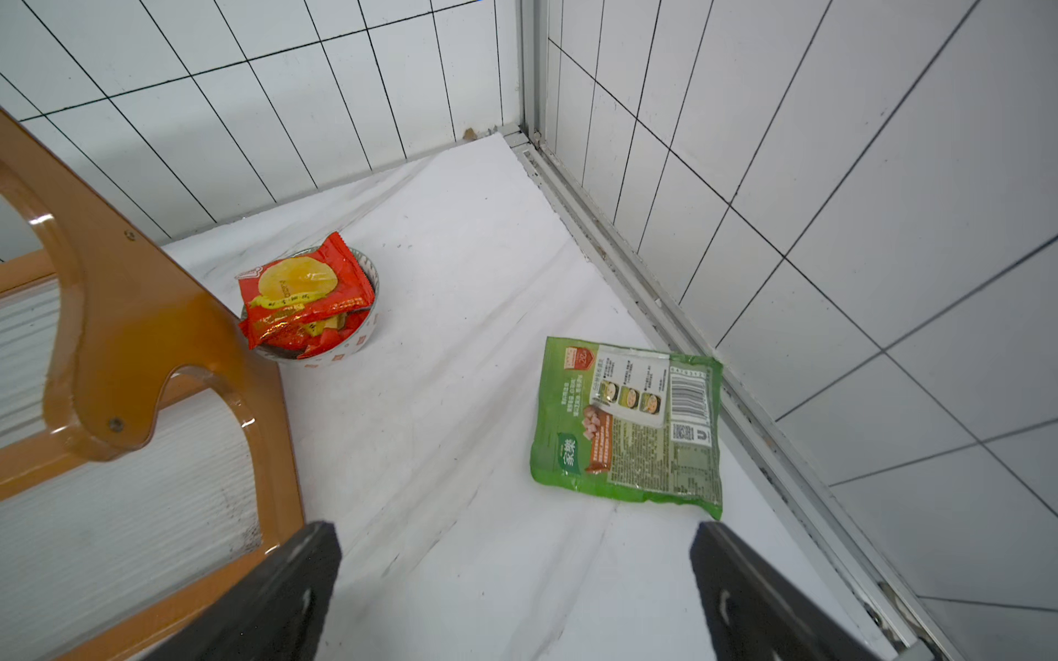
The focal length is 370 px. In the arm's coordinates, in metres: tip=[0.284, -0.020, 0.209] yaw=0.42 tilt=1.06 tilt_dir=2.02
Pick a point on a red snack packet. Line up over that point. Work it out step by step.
Red snack packet: pixel (299, 290)
Going straight down, the gripper lands at: (528, 579)
Error right in the picture ≈ -0.193 m
Error up in the picture ≈ 0.191 m
Picture right, in the arm's axes = (cos(yaw), sin(yaw)) = (cos(0.42), sin(0.42)) = (0.913, 0.408)
Picture up, in the arm's axes = (-sin(yaw), cos(yaw)) = (-0.408, 0.913)
Move = error right × picture right + error up × picture up = -0.193 × (0.913, 0.408) + 0.191 × (-0.408, 0.913) = (-0.254, 0.096) m
Target = tip + move = (0.284, -0.020) + (-0.254, 0.096) = (0.030, 0.076) m
Length of the move = √((-0.254)² + 0.096²) = 0.272 m
Lined up before the move (within 0.02 m)? 0.272 ≥ 0.02, so no
